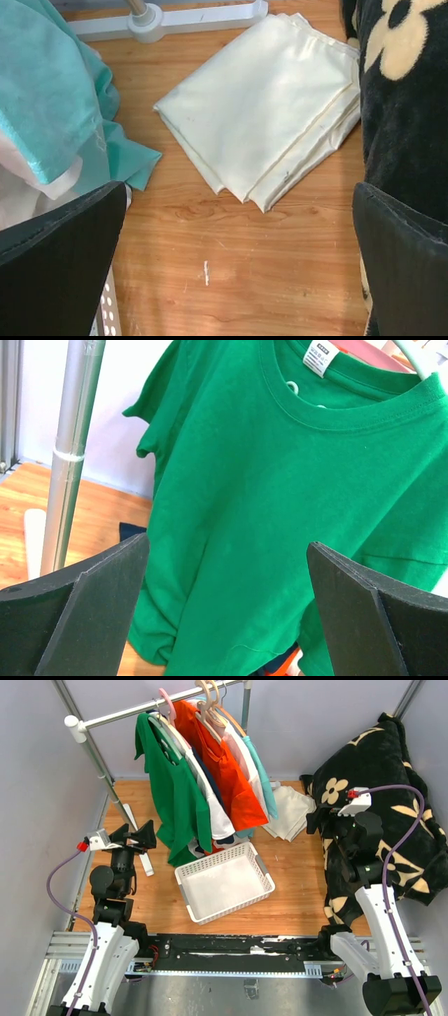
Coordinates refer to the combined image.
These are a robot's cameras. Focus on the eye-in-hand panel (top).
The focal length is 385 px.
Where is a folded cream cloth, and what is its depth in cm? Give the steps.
Pixel: (257, 111)
Opposite edges: (197, 169), (346, 44)
Span in pixels = sqrt((346 - 197)^2 + (169 - 44)^2) = 194 px
Real span: about 24.7 cm
Depth = focal length * real span / span in pixels = 385 * 24.7 / 194 = 49.0 cm
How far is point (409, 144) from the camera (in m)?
0.230
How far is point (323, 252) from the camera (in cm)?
40.6
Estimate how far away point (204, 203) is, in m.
0.454
